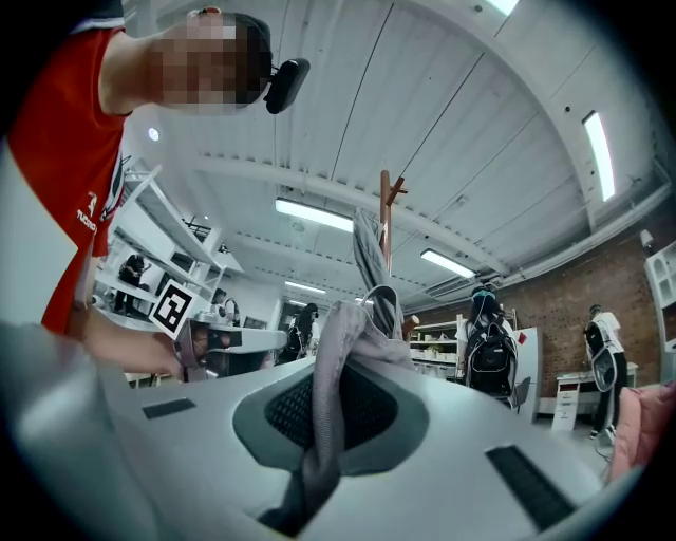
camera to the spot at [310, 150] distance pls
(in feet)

5 feet

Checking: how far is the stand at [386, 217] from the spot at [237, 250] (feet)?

14 feet

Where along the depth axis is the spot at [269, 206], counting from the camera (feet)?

8 feet

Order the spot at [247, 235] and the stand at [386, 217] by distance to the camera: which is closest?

the stand at [386, 217]

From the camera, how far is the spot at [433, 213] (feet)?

6 feet

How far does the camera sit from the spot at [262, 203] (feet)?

8 feet

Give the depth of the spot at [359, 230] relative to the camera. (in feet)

1 foot

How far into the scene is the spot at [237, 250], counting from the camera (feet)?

12 feet

